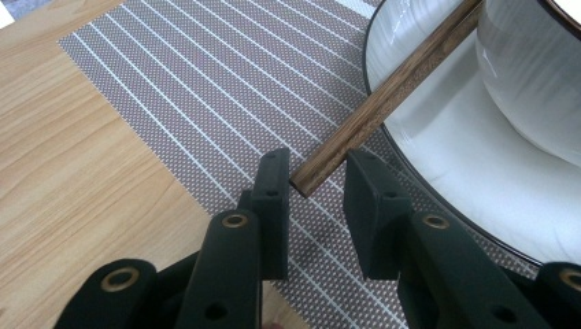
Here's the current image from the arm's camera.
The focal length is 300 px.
Who's farther from the camera here, the point at (329, 226) or the point at (287, 141)? the point at (287, 141)
What's the range from the camera to the point at (389, 265) (metres)? approximately 0.079 metres
Of the point at (459, 135) and the point at (196, 96), which one is farther from the camera? the point at (196, 96)
Estimate depth: the point at (32, 128). In metres, please. approximately 0.168 metres
